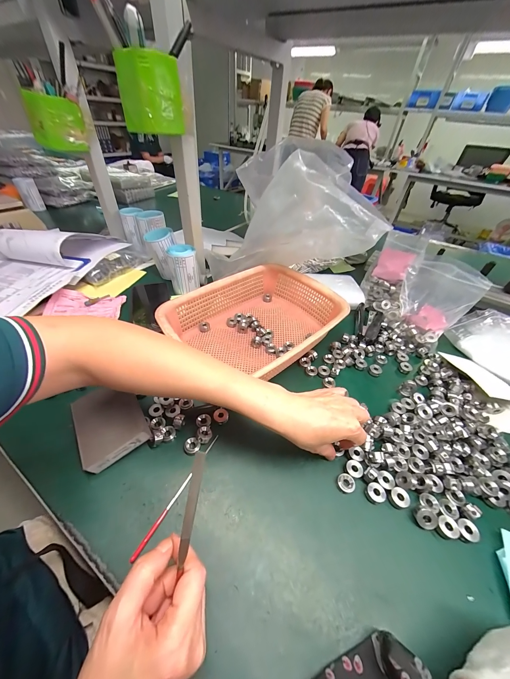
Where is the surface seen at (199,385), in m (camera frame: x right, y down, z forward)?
(-0.053, 0.043, 0.225)

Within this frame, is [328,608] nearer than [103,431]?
Yes

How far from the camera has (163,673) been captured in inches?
5.54

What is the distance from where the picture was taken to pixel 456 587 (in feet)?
0.736

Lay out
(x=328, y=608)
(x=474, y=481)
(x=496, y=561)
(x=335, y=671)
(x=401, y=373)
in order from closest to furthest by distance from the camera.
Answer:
(x=335, y=671), (x=328, y=608), (x=496, y=561), (x=474, y=481), (x=401, y=373)

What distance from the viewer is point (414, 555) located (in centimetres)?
24.2

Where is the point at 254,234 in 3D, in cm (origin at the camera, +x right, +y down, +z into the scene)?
(0.0, -20.6, 46.8)

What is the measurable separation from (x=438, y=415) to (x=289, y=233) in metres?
0.386

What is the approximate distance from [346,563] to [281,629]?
0.080 meters

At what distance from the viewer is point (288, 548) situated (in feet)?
0.787

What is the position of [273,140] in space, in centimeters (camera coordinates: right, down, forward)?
(4.5, -48.1, 57.3)

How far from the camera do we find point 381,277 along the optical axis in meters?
0.495

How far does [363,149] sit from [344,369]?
2554 mm

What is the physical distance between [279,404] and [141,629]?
0.181m

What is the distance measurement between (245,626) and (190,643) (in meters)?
0.074

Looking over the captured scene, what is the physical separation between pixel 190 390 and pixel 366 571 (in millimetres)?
245

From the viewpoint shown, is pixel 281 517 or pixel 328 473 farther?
pixel 328 473

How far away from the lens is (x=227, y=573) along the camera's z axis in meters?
0.224

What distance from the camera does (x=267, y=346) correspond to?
43.2 cm

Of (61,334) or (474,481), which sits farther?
(474,481)

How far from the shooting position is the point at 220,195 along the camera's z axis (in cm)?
114.1

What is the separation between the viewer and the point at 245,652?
18.9 cm

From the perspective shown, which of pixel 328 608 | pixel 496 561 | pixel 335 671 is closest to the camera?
pixel 335 671
